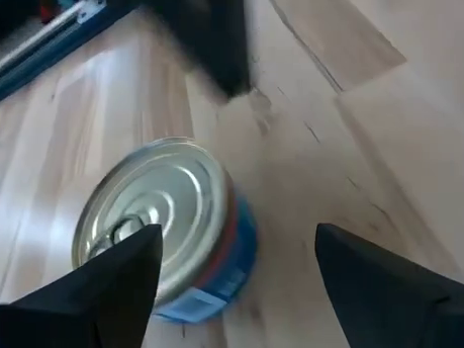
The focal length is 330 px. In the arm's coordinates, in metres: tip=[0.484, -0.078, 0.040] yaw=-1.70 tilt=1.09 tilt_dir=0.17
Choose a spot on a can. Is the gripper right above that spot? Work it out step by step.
Can: at (169, 188)
Spot straight below the gripper: (292, 287)
Offset right in the picture ~ -0.035 m
Offset up in the picture ~ 0.037 m
Picture right, in the arm's axes = (cos(yaw), sin(yaw)) = (cos(-1.70), sin(-1.70)) = (-0.129, -0.992)
Picture up, in the arm's axes = (-sin(yaw), cos(yaw)) = (0.992, -0.129)
Move = offset right * picture right + offset up * picture up = -0.035 * (-0.129, -0.992) + 0.037 * (0.992, -0.129) = (0.041, 0.030) m
New position = tip + move = (0.484, -0.078) + (0.041, 0.030) = (0.525, -0.048) m
Distance to move = sqrt(0.041**2 + 0.030**2) = 0.051 m
Lined up (within 0.02 m)? 0.051 >= 0.02, so no
